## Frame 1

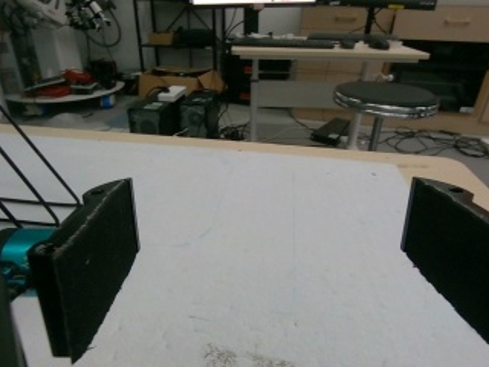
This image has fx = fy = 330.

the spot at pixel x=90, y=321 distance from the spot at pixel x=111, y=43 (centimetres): 358.8
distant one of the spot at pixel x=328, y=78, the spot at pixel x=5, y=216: spot at pixel x=328, y=78
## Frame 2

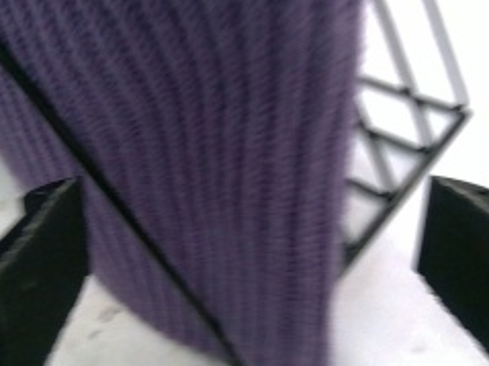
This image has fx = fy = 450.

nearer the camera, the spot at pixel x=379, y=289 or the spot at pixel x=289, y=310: spot at pixel x=289, y=310
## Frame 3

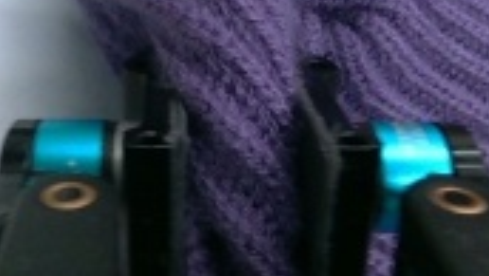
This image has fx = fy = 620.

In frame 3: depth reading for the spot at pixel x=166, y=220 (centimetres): 8.3
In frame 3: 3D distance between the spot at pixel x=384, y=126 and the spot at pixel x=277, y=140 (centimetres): 1.5
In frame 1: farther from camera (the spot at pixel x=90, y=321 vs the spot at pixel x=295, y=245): spot at pixel x=295, y=245
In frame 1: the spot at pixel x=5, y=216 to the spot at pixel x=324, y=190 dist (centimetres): 31.2
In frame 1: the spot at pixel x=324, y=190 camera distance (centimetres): 35.7
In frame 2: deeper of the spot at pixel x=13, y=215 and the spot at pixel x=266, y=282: spot at pixel x=13, y=215
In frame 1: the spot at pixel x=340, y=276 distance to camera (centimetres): 24.6
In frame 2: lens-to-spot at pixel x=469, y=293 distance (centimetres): 9.1
